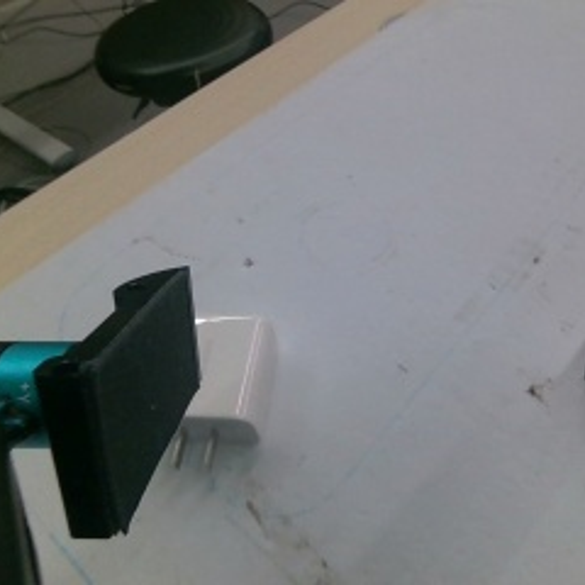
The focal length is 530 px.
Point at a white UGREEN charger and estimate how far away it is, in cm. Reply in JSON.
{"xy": [225, 418], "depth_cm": 20.2}
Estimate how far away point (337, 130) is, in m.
0.348
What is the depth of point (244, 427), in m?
0.206
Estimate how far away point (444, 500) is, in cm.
20.4
